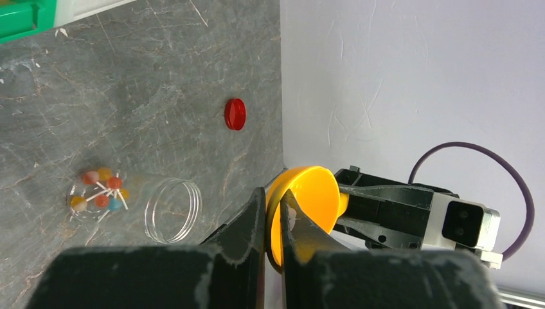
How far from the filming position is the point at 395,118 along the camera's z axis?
75.5 cm

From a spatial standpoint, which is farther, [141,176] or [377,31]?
[377,31]

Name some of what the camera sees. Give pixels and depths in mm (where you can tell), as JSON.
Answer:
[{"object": "clear jar", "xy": [132, 205]}, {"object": "red lid", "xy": [234, 114], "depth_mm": 550}]

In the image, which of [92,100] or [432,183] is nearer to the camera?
[92,100]

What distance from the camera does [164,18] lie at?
1.234 ft

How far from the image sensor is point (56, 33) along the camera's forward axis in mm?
257

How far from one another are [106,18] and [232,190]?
377mm

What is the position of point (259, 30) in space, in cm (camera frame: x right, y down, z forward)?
(-4.0, -29.1, 64.6)

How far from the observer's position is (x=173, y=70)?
15.73 inches

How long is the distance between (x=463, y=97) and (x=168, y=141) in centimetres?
69.7

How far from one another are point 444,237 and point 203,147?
1.224 ft

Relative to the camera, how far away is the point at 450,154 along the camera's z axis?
733mm

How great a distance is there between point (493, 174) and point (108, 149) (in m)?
0.85

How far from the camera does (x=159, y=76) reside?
37.7 centimetres

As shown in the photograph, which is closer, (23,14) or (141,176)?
(23,14)

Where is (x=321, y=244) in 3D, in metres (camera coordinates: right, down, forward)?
(0.012, 0.024, 0.075)

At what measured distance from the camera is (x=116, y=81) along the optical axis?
31.8 cm

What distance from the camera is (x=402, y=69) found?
28.29 inches
